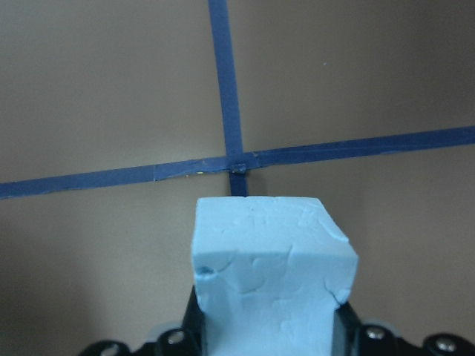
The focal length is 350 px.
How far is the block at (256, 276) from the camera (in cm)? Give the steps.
Actual size ≈ 5.6 cm
Edge pixels: (194, 276), (354, 276)
Size in pixels = 354 − 194 = 160 px
Distance = focal length × actual size / size in pixels = 350 × 5.6 / 160 = 12.2 cm
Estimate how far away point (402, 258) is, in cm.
20.4
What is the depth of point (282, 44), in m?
0.189
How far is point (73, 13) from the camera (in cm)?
19.5
